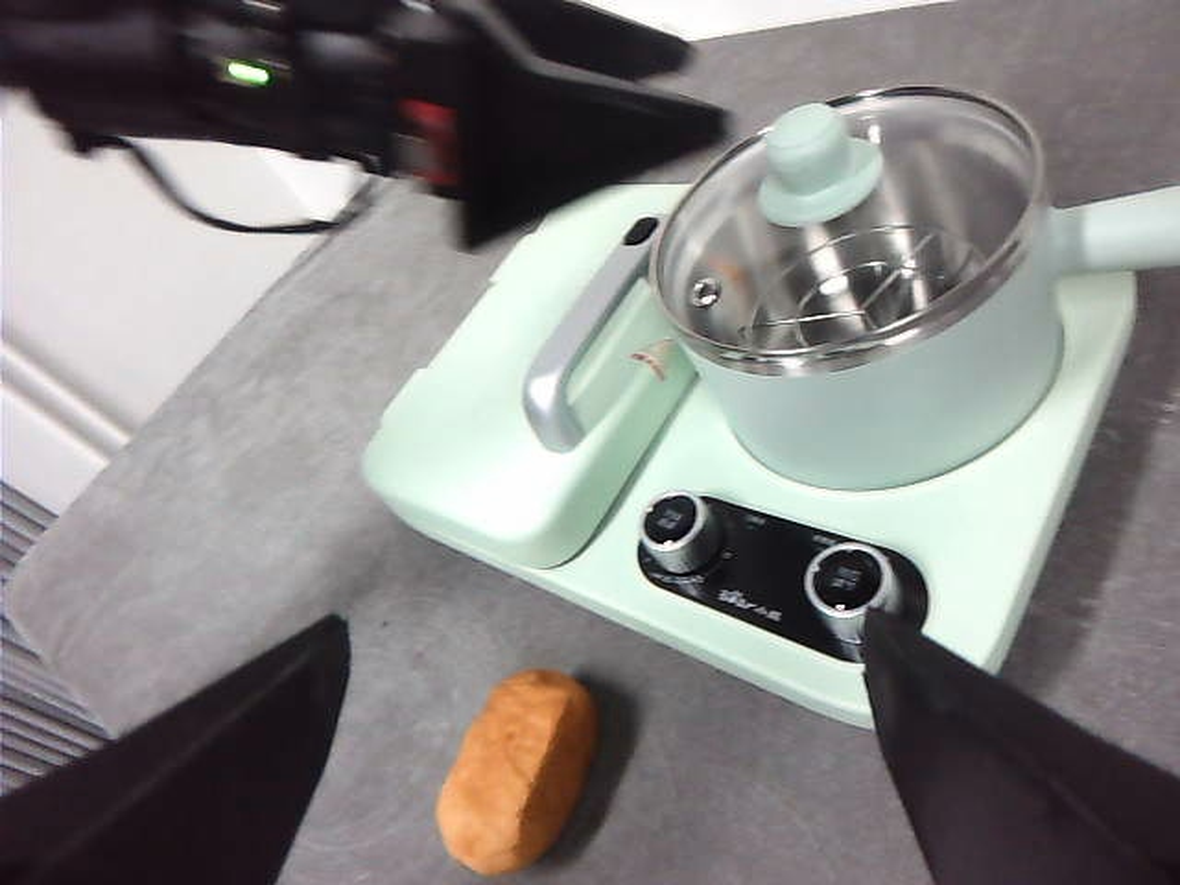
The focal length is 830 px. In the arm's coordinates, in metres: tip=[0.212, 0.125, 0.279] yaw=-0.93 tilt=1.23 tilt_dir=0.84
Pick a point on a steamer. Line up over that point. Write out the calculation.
Steamer: at (885, 353)
Going straight down, the gripper lands: below the picture
Gap right in the picture ≈ 0.053 m
Gap up in the picture ≈ 0.169 m
Picture right, in the arm's axes = (cos(yaw), sin(yaw)) = (cos(-0.93), sin(-0.93)) = (0.598, -0.802)
Picture up, in the arm's axes = (-sin(yaw), cos(yaw)) = (0.802, 0.598)
Move = gap right × picture right + gap up × picture up = 0.053 × (0.598, -0.802) + 0.169 × (0.802, 0.598) = (0.167, 0.059) m
Goal = tip + move = (0.212, 0.125) + (0.167, 0.059) = (0.379, 0.184) m
Length of the move = √(0.167² + 0.059²) = 0.177 m
Lined up to begin with (within 0.02 m)? 0.177 ≥ 0.02, so no
